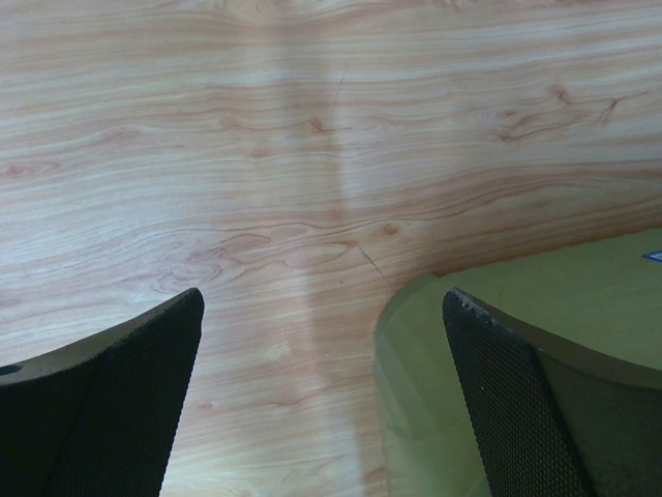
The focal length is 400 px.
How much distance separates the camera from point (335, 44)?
9.07 inches

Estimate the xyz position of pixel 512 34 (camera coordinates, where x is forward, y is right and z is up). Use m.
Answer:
(0.243, 0.114, 0.130)

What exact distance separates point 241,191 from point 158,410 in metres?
0.16

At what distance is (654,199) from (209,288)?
32.5cm

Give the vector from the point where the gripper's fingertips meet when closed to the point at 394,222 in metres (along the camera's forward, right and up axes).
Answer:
(0.119, 0.047, 0.037)

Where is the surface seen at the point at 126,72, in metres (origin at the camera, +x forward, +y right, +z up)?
(0.219, -0.110, 0.096)

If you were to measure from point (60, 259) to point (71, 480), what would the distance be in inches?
8.16

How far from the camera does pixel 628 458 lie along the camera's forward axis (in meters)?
0.06

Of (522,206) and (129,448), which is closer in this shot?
(129,448)

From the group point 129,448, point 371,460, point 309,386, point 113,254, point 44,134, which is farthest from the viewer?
point 371,460

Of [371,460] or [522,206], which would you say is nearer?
[522,206]

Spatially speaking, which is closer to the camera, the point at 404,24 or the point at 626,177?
the point at 404,24

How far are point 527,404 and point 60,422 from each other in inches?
3.70

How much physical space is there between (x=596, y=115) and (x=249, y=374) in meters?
0.30

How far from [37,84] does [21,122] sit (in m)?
0.02

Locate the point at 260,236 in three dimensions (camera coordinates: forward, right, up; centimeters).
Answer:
(25.8, -4.2, 0.6)

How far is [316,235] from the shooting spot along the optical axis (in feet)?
0.86

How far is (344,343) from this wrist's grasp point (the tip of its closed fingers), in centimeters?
15.0

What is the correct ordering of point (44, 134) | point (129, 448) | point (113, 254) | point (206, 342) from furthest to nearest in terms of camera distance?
1. point (206, 342)
2. point (113, 254)
3. point (44, 134)
4. point (129, 448)

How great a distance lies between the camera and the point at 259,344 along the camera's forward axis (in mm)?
280

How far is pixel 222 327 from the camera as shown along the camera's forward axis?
27.2 centimetres

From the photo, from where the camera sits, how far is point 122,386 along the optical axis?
91 millimetres

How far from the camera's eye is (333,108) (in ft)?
0.79

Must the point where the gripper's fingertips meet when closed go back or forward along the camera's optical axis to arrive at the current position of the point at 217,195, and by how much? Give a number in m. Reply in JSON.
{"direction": "forward", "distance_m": 0.097}

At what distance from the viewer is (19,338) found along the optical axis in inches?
10.01

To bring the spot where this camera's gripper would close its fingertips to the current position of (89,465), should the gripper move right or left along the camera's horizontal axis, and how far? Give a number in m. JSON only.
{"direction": "left", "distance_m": 0.046}

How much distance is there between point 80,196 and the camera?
0.23 m
